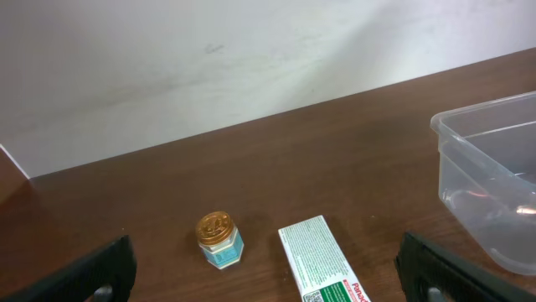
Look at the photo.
Is the small gold-lidded jar located left of the jaws in this frame?
Answer: Yes.
Direction in the image for moving the container at <487, 130> to the small gold-lidded jar? Answer up or down.
Answer: Down.
quick check: the box at <328, 283> to the left of gripper?
Answer: No.
Where is the container at <487, 130> relative to the box at <328, 283> in the image, left or right?
Answer: Right.
In image coordinates, must the container at <487, 130> move up or down to reach the box at <328, 283>?
Answer: Down.
